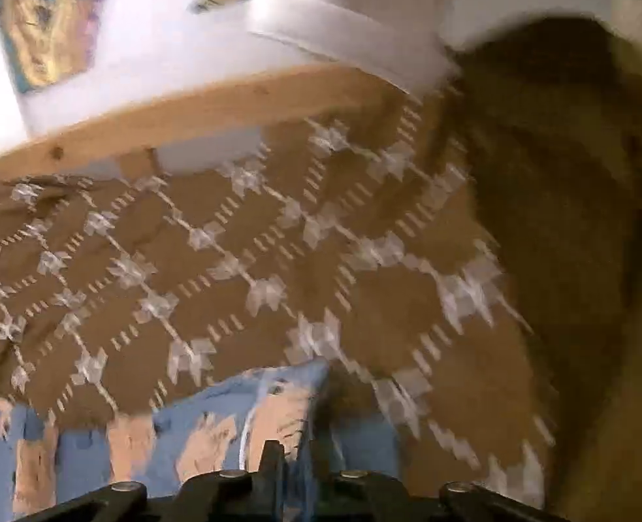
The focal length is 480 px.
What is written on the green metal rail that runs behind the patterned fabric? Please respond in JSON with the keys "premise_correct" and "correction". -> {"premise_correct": false, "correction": "The rail behind the patterned fabric is light-coloured wood rather than green metal, and no writing is visible on it."}
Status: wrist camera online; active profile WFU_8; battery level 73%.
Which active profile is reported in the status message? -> WFU_8
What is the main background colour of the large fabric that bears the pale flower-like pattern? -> Brown
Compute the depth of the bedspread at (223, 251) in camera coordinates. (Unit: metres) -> Looks like 0.41 meters.
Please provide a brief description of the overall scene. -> A large brown fabric with a pale pattern of flower-like motifs and dashed lines is spread across the view, with a light wooden rail behind it. A blue fabric with peach-coloured patches lies in the foreground, above the dark gripper at the bottom edge. A pale wall is visible at the top, and the right side is in shadow.
